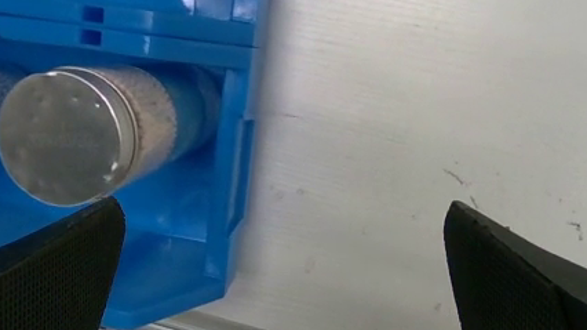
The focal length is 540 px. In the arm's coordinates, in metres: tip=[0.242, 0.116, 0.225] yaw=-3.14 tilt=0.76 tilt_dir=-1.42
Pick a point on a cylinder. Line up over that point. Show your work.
Cylinder: at (81, 130)
Going straight down, the gripper lands at: (340, 132)
Offset right in the picture ~ -0.093 m
Offset up in the picture ~ 0.015 m
Picture right, in the arm's axes = (cos(yaw), sin(yaw)) = (cos(-3.14), sin(-3.14)) = (-1.000, -0.002)
Picture up, in the arm's axes = (-sin(yaw), cos(yaw)) = (0.002, -1.000)
Move = offset right * picture right + offset up * picture up = -0.093 * (-1.000, -0.002) + 0.015 * (0.002, -1.000) = (0.093, -0.015) m
Goal = tip + move = (0.242, 0.116) + (0.093, -0.015) = (0.335, 0.101) m
Distance to move = sqrt(0.093**2 + (-0.015)**2) = 0.094 m
Already lined up (within 0.02 m)? 0.094 >= 0.02, so no
